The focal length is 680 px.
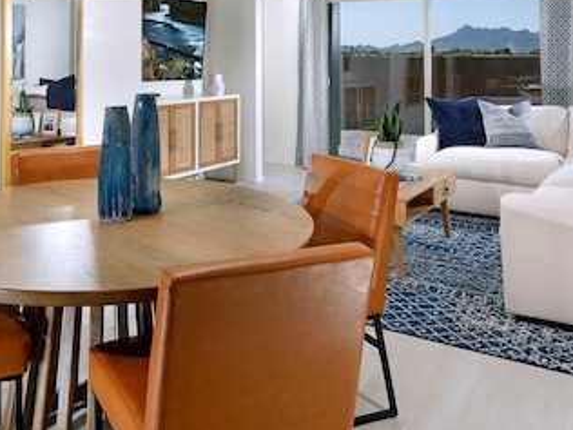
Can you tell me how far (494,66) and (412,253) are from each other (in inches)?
125

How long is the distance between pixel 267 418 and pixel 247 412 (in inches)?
2.0

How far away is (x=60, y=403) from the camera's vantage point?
216 centimetres

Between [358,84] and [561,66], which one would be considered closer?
[561,66]

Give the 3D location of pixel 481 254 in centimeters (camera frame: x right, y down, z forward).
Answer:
(120, 23, 437)

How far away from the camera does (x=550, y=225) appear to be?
10.2ft

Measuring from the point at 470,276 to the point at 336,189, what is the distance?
181cm

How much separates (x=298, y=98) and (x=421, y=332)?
15.5 ft

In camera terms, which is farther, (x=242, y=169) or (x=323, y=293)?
(x=242, y=169)

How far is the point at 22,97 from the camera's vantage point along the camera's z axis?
3.87 m

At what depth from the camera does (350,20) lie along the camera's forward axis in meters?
7.41

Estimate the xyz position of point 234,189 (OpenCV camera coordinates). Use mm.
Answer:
(-193, -96, 2480)

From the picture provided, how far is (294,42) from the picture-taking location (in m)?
7.74

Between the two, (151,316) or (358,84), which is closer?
(151,316)

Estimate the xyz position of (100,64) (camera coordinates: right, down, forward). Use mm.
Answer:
(-1335, -1080, 4683)

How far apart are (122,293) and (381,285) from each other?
3.81ft

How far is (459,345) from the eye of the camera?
3052 mm

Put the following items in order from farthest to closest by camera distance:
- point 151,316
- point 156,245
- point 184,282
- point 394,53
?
point 394,53 > point 151,316 > point 156,245 > point 184,282

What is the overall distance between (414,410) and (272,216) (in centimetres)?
92

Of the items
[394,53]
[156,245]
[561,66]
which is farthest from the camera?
[394,53]

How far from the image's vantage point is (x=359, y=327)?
1.45 m

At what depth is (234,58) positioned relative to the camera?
263 inches

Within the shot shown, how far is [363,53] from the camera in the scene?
294 inches
